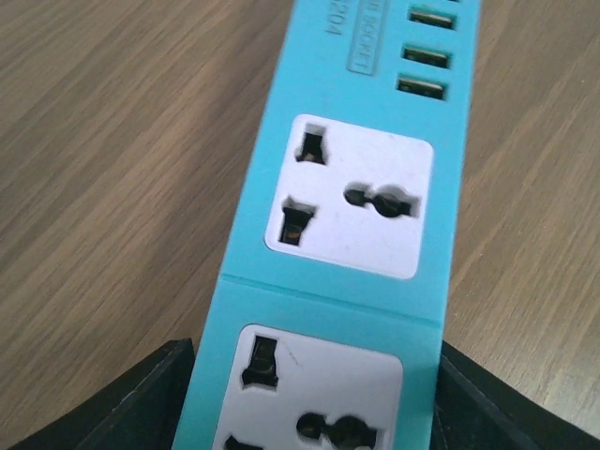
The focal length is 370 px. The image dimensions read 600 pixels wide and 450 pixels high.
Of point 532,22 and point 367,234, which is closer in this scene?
point 367,234

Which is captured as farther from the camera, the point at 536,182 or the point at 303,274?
the point at 536,182

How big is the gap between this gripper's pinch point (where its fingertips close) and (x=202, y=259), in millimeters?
41

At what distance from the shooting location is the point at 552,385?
0.104m

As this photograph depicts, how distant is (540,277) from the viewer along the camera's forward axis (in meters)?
0.112

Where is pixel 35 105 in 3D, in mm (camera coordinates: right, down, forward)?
(-85, -40, 118)

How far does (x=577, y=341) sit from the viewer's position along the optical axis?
0.108m

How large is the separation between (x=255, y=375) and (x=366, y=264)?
32 millimetres

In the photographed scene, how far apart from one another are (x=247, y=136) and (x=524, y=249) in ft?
0.309

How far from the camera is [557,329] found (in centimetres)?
10.8

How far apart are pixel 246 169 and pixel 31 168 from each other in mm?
66

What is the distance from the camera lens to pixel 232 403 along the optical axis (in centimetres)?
7.2

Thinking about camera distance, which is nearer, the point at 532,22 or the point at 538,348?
the point at 538,348

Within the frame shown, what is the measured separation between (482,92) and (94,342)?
147mm

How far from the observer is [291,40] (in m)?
0.093

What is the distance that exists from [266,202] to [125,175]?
5.8 centimetres

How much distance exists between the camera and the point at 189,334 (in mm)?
103

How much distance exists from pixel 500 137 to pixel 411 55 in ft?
0.164

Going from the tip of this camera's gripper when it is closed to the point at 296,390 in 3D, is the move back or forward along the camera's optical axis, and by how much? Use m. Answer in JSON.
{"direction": "back", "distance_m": 0.023}

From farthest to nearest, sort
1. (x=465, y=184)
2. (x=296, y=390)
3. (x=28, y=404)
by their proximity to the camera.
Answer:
(x=465, y=184) → (x=28, y=404) → (x=296, y=390)

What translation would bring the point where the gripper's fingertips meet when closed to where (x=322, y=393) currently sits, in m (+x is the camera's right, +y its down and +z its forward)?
(0.004, -0.002, -0.023)

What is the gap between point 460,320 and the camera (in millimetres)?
108

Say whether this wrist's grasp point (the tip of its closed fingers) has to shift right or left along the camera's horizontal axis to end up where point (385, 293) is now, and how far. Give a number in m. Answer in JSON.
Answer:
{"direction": "right", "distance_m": 0.017}

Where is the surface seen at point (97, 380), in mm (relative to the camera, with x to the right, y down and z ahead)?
(-55, 41, 99)

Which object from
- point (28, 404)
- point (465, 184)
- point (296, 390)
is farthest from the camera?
point (465, 184)

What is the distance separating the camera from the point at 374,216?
3.20 inches

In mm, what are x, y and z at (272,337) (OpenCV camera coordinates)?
(-5, 22, 74)
